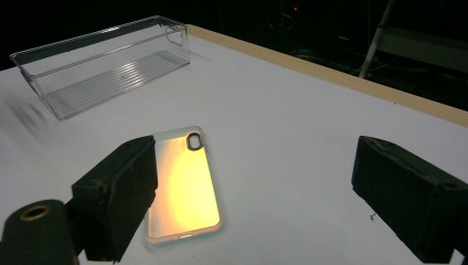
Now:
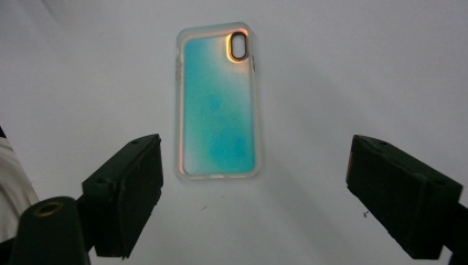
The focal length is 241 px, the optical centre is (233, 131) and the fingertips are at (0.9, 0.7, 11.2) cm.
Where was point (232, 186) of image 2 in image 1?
[200, 244]
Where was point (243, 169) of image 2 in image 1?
[209, 224]
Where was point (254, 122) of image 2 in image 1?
[214, 186]
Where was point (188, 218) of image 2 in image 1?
out of view
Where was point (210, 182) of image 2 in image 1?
[178, 245]
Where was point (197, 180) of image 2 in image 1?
[164, 245]
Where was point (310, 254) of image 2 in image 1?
out of view
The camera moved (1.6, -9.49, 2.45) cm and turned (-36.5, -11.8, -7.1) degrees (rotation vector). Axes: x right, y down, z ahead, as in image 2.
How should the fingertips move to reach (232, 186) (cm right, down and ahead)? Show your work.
Match in image 1: (200, 244)
Lens distortion: small
Without the rotation = (200, 244) rotated by (36.5, 11.8, 7.1) degrees = (249, 81)
Shift in y = 81 − 186 = -105 px
Pixels from centre = 81 − 131 = -50 px
Depth = (focal length × move down − pixels from centre × move ahead) / shift = (241 × (-9.49) − (-50) × 2.45) / (-105) = (-2287.09 − (-122.5)) / (-105) = -2164.59 / (-105) = 20.6 cm
Right of the camera = (x − centre x) × depth / focal length = (232 − 233) × 20.6 / 241 = -0.1 cm
Down from the camera = (y − centre y) × depth / focal length = (186 − 131) × 20.6 / 241 = 4.7 cm
From the fingertips = (right, down, depth) − fingertips = (-0.1, 4.7, 20.6) − (0.9, 0.7, 11.2) = (-1.0, 4.0, 9.4) cm
Between the fingers? no
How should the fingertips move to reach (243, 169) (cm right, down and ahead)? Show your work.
Match in image 1: (209, 224)
Lens distortion: small
Without the rotation = (209, 224) rotated by (36.5, 11.8, 7.1) degrees = (259, 64)
Shift in y = 64 − 169 = -105 px
Pixels from centre = 64 − 131 = -67 px
Depth = (focal length × move down − pixels from centre × move ahead) / shift = (241 × (-9.49) − (-67) × 2.45) / (-105) = (-2287.09 − (-164.15)) / (-105) = -2122.94 / (-105) = 20.2 cm
Right of the camera = (x − centre x) × depth / focal length = (243 − 233) × 20.2 / 241 = 0.8 cm
Down from the camera = (y − centre y) × depth / focal length = (169 − 131) × 20.2 / 241 = 3.2 cm
From the fingertips = (right, down, depth) − fingertips = (0.8, 3.2, 20.2) − (0.9, 0.7, 11.2) = (-0.1, 2.5, 9.0) cm
Between the fingers? no
